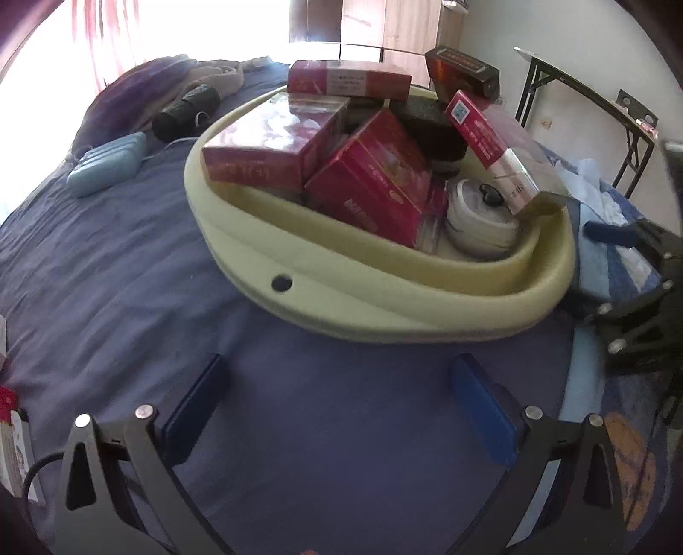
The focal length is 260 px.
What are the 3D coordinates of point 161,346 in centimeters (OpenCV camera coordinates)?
(-8.2, 3.1, 10.0)

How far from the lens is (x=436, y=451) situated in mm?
84

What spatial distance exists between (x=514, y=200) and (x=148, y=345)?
0.625ft

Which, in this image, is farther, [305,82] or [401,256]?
[305,82]

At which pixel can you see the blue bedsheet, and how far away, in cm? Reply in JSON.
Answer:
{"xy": [127, 265], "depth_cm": 12.3}

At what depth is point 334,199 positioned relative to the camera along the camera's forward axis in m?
0.102

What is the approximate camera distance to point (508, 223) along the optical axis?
0.106 meters

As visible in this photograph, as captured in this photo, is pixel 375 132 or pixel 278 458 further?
pixel 375 132

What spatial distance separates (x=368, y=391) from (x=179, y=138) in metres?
0.282

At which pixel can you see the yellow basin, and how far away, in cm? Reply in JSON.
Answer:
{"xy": [384, 308], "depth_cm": 7.9}

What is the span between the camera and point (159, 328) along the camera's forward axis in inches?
4.13

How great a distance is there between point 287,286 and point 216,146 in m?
0.070

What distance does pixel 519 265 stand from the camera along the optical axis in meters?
0.097

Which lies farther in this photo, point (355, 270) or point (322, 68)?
point (322, 68)

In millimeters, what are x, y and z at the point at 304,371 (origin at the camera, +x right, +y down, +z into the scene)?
(-13, 37, 103)

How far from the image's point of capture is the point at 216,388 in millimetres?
88

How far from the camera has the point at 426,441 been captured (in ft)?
0.283

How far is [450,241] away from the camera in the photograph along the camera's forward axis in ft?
0.407

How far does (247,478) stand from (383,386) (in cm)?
6.7

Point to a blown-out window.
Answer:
[179, 30]
